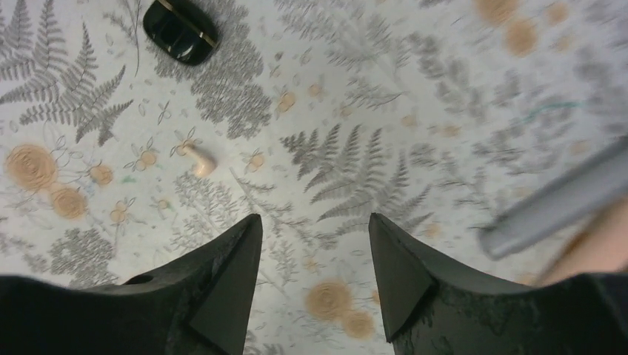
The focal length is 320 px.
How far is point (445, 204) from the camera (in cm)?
30.6
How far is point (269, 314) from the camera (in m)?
0.313
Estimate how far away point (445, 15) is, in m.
0.276
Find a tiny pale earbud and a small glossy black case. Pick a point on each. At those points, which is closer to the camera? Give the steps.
Tiny pale earbud: at (206, 166), depth: about 28.3 cm
Small glossy black case: at (179, 29), depth: about 24.1 cm
Depths: 24.1 < 28.3
Closer to the camera: small glossy black case
